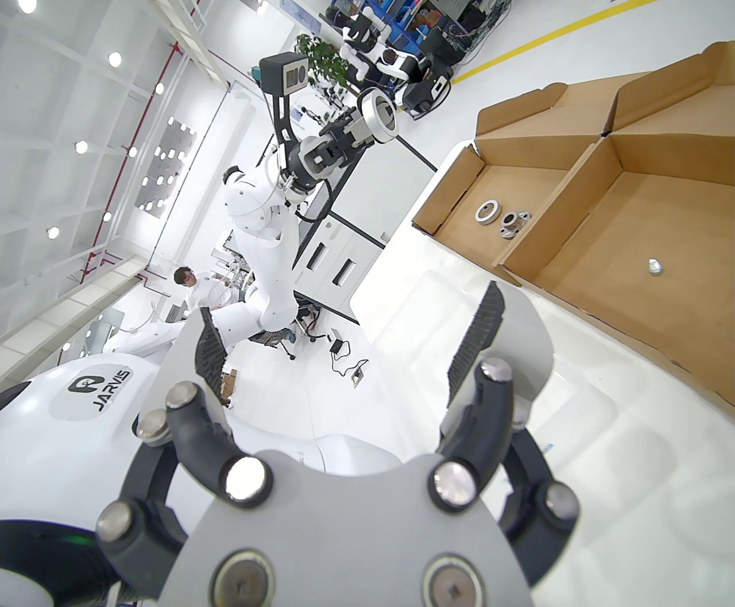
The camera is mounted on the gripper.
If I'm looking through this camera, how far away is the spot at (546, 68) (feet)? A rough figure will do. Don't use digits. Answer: six feet
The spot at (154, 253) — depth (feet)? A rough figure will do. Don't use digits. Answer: seventeen feet
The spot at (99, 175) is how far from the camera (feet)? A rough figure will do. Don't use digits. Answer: thirteen feet
